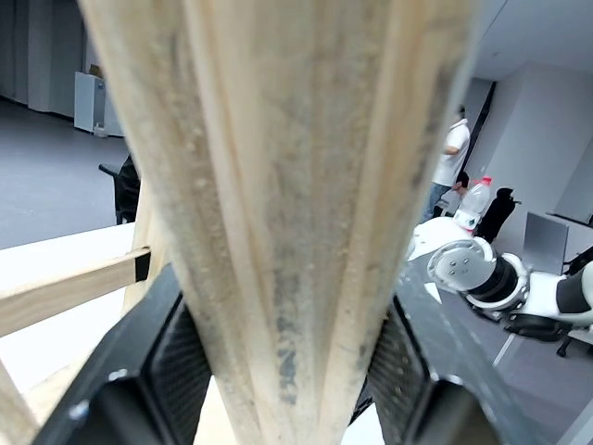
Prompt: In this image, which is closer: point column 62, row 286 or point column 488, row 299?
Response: Point column 62, row 286

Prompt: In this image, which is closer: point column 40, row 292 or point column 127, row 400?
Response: Point column 127, row 400

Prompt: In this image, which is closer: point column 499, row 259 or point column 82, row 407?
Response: Point column 82, row 407

